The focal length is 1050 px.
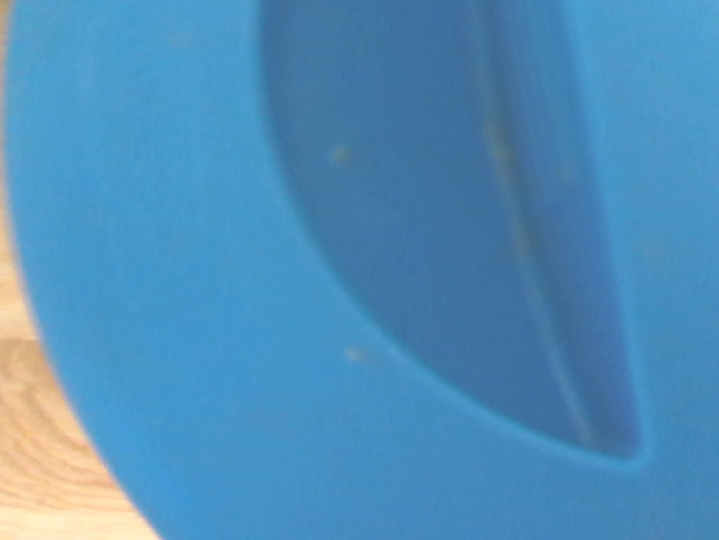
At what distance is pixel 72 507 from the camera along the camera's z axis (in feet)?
1.08

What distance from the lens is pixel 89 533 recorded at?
32.8 centimetres

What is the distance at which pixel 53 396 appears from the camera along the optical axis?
1.100 ft

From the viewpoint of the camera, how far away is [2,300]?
34.0cm

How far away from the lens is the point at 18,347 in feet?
1.11

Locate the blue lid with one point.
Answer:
(493, 269)
